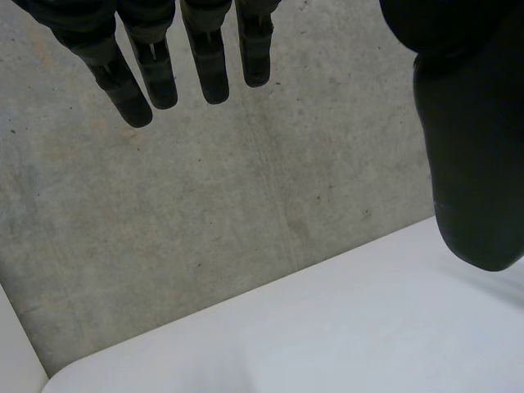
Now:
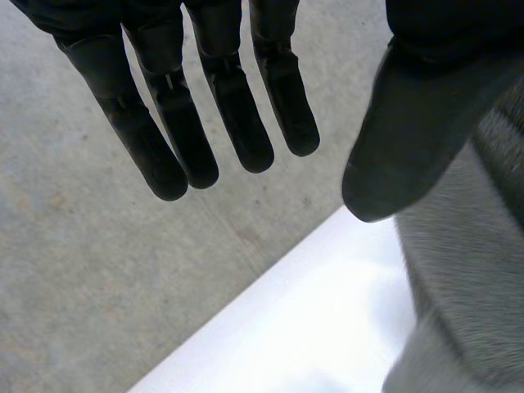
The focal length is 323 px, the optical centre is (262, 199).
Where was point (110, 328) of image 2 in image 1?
[140, 272]
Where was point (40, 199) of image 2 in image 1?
[114, 127]
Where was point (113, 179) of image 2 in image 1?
[187, 130]
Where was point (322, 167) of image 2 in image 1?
[395, 184]
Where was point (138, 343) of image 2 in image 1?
[162, 295]
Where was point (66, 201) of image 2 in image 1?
[137, 138]
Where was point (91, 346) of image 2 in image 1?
[119, 283]
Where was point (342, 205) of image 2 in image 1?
[400, 230]
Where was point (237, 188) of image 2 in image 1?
[304, 178]
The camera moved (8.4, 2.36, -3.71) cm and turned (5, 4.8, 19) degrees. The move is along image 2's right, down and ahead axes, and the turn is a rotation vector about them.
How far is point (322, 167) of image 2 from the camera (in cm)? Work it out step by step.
In image 1: (395, 184)
Lens distortion: small
Corrected for the turn = (395, 184) rotated by (-5, -4.8, -19) degrees = (357, 175)
Disparity in x = 357 - 322 = 35 px
Pixels from centre = 357 - 262 = 95 px
Depth = (focal length * move right - pixels from centre * move ahead) / disparity = (323 * 8.4 - 95 * (-3.71)) / 35 = (2713.2 - (-352.45)) / 35 = 3065.65 / 35 = 87.6 cm
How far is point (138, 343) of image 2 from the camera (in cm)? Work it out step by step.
In image 1: (162, 295)
Lens distortion: small
Corrected for the turn = (162, 295) rotated by (-5, -4.8, -19) degrees = (172, 363)
Disparity in x = 172 - 138 = 34 px
Pixels from centre = 172 - 262 = -90 px
Depth = (focal length * move right - pixels from centre * move ahead) / disparity = (323 * 8.4 - (-90) * (-3.71)) / 34 = (2713.2 - 333.9) / 34 = 2379.3 / 34 = 70.0 cm
